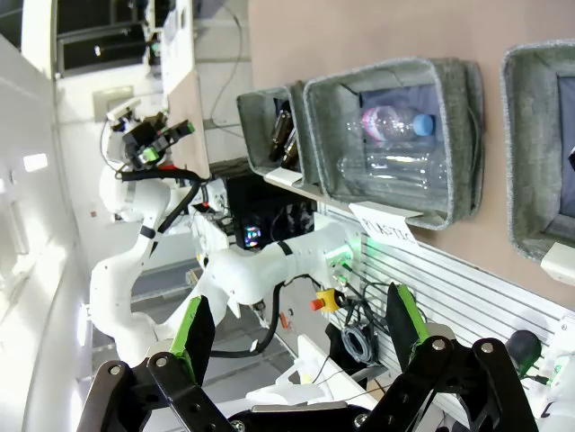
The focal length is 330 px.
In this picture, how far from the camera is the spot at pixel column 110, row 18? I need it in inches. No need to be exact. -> Approximately 168 in.
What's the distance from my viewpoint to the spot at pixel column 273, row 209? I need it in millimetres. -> 2303 mm or so.
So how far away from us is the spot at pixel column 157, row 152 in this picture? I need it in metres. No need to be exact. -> Around 0.64 m.
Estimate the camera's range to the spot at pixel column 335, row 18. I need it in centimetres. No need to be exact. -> 58 cm or so.
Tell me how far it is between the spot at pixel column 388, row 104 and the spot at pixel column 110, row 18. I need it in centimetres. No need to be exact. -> My estimate is 593 cm.
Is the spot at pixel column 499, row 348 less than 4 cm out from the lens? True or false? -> False
